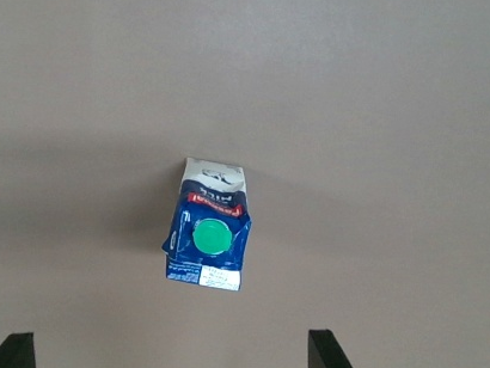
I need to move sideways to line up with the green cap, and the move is 2.2 centimetres to the right.
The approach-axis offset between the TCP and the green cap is 25.3 centimetres.
